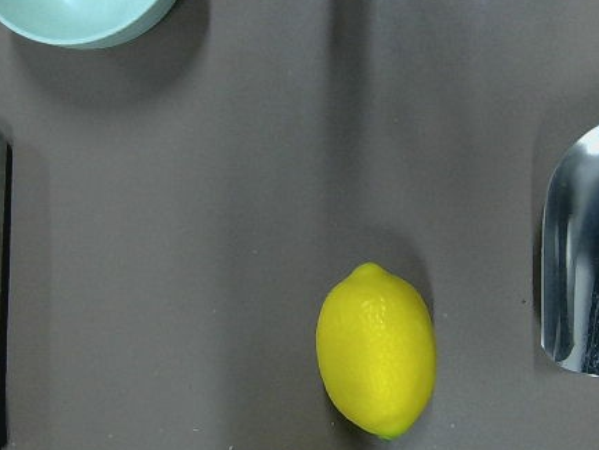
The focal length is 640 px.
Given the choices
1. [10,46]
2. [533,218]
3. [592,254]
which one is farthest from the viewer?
[10,46]

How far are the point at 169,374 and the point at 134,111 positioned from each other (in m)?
0.169

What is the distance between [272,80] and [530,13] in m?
0.160

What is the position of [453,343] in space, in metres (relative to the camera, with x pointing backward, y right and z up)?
(-0.373, 0.091, -0.070)

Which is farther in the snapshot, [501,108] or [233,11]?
[233,11]

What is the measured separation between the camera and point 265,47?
1.315 feet

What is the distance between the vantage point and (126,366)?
40.7 cm

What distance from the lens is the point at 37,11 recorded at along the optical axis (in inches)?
15.59

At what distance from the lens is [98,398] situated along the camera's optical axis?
409 millimetres

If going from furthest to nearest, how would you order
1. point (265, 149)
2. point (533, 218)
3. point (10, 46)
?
point (10, 46) → point (265, 149) → point (533, 218)

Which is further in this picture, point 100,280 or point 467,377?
point 100,280

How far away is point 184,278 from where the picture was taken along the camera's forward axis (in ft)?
1.322

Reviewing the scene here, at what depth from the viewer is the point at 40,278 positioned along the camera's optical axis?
1.375 ft

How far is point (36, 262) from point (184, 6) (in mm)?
191

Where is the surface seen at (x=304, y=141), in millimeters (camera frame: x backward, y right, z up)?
(-394, 3, 52)

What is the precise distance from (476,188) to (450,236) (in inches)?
1.28

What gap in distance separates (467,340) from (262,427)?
0.134 meters

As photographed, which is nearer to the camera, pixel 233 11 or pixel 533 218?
pixel 533 218

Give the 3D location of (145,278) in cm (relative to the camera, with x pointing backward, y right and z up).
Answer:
(-40.7, -9.7, -3.4)

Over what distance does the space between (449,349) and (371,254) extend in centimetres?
7.2

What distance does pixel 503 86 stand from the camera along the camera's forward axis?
0.375 m

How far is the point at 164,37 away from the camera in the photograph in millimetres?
413

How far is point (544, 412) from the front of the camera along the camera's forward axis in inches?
14.29
